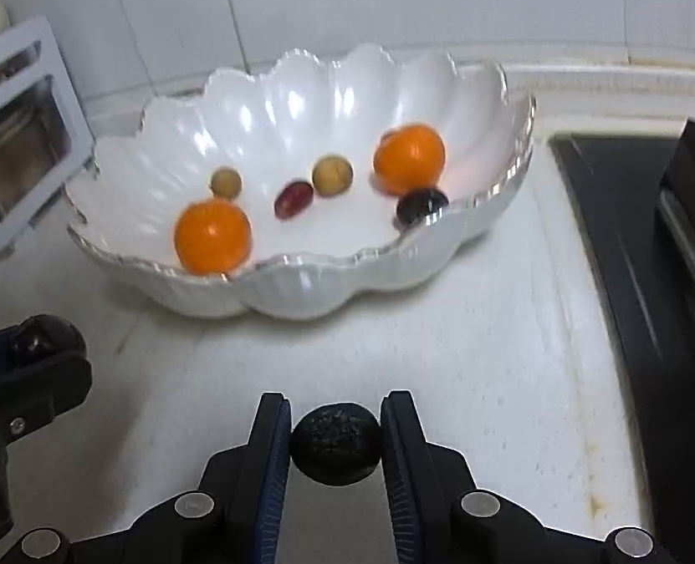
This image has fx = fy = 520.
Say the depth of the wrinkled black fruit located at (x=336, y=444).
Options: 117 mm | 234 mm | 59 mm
117 mm
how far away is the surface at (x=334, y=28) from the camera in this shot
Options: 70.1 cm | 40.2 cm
40.2 cm
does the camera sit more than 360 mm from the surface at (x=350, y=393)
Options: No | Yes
No
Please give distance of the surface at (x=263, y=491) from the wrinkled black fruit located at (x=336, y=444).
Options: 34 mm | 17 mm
34 mm
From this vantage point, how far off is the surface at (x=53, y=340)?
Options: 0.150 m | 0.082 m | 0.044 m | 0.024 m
0.150 m
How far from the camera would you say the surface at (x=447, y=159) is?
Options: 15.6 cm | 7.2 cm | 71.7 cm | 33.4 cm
33.4 cm
